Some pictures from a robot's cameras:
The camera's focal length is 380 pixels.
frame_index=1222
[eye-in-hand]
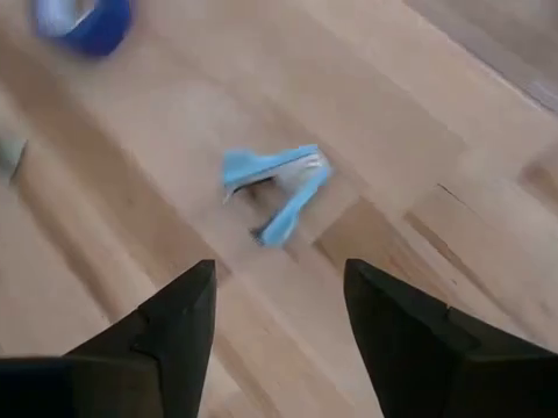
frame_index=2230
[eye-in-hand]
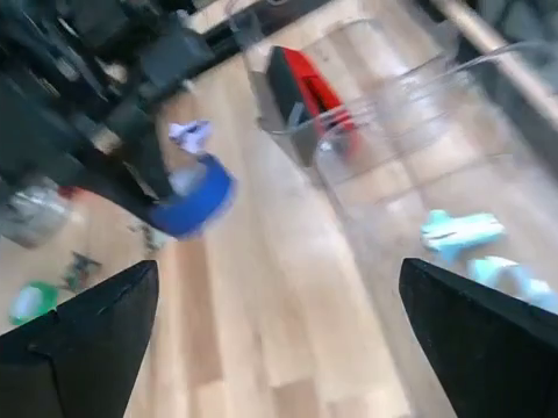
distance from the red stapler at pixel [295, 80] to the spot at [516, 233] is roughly 24.9 cm
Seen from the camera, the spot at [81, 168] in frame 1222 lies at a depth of 24.7 cm.
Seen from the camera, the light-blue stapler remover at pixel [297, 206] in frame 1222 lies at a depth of 19.4 cm.
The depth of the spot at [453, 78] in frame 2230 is 40.3 cm.
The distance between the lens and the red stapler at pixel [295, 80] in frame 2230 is 40.3 cm.
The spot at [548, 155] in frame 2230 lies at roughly 32.7 cm from the camera.
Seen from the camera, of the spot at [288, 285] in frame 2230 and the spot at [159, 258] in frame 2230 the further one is the spot at [159, 258] in frame 2230.
